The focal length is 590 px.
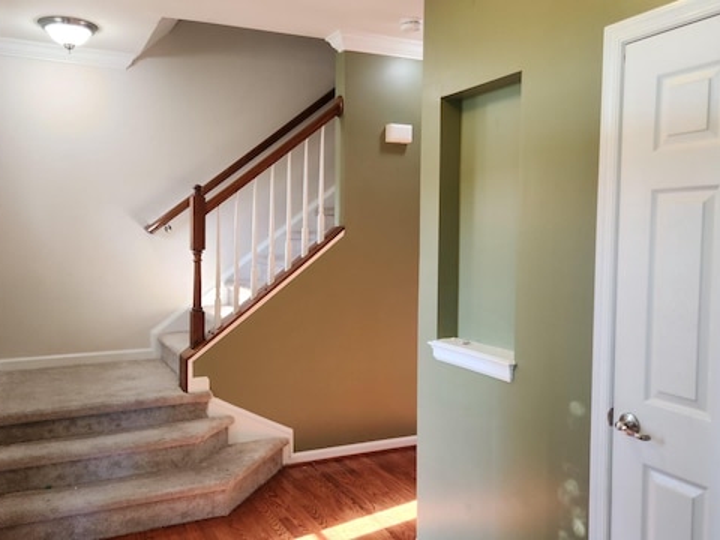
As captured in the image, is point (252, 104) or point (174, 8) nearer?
point (174, 8)

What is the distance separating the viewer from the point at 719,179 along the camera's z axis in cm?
148

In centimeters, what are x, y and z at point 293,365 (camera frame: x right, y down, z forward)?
(-42, 60, 367)

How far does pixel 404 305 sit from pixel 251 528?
175 centimetres

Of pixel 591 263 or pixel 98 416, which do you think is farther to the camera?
pixel 98 416

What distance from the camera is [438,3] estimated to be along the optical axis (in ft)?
8.02

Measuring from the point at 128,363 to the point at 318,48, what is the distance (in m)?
2.79

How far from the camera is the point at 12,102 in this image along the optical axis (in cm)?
367

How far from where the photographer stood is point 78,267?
394 cm

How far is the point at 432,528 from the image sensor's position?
2583 millimetres

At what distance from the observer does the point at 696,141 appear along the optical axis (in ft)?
5.01

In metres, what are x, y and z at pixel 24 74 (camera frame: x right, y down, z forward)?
(-2.19, -1.28, 3.69)

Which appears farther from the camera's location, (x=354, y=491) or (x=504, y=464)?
(x=354, y=491)

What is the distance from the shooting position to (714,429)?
58.9 inches

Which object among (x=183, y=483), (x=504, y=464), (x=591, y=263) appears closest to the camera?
(x=591, y=263)

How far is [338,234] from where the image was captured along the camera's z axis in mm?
3737

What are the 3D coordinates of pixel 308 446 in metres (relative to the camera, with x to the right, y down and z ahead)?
(-0.33, 1.13, 3.75)

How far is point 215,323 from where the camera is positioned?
352 cm

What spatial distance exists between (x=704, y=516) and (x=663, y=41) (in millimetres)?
1208

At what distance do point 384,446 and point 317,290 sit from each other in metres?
1.18

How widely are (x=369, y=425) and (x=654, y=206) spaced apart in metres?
2.71

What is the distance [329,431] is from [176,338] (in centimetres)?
122

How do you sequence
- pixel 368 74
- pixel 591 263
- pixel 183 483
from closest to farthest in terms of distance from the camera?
pixel 591 263, pixel 183 483, pixel 368 74
